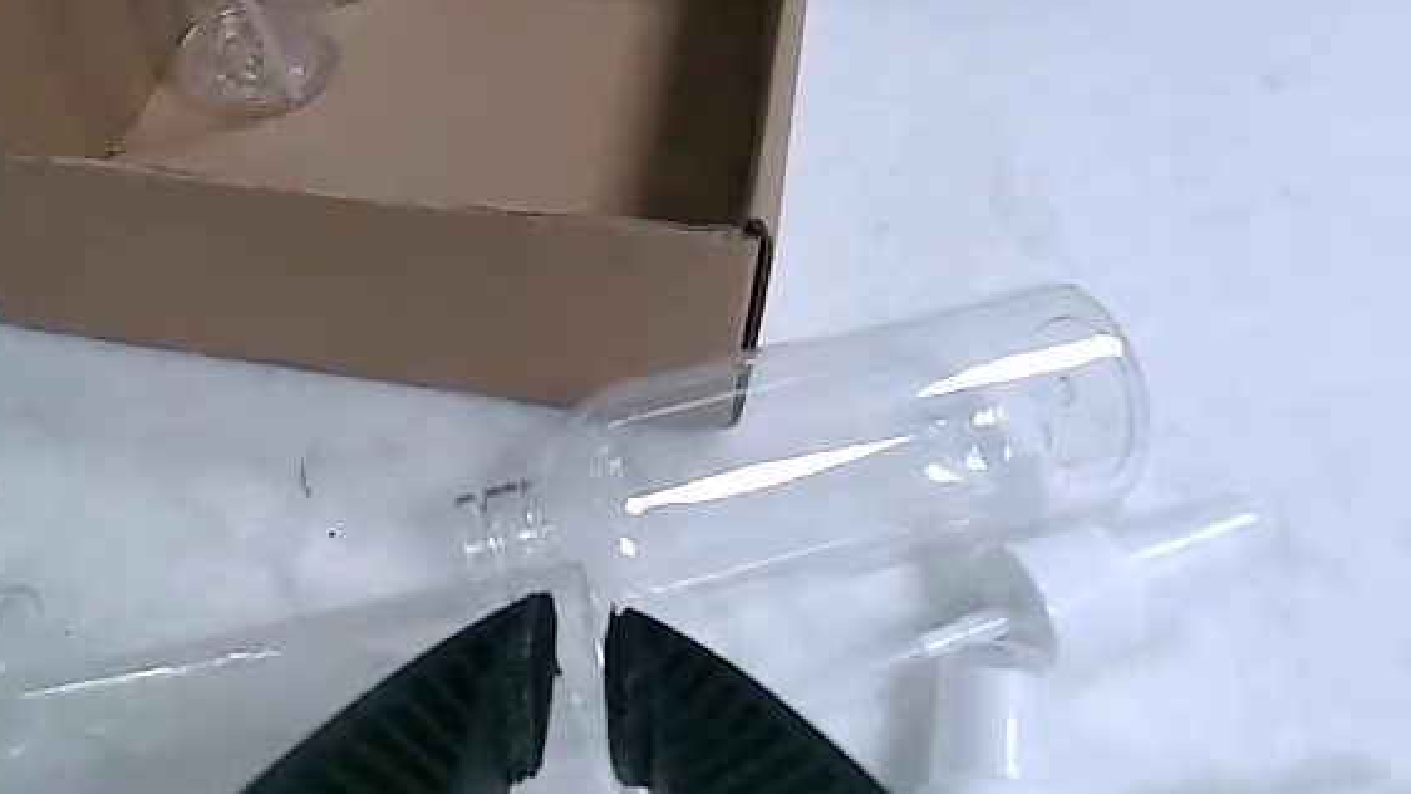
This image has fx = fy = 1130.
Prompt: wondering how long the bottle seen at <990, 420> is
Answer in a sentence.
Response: The longest measurement of the bottle seen at <990, 420> is around 138 millimeters.

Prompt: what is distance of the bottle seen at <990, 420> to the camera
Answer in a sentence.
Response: The distance between the camera and the bottle seen at <990, 420> comes out to 219 millimeters.

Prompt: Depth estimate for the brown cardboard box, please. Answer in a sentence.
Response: From the lens, the brown cardboard box is about 187 millimeters away.

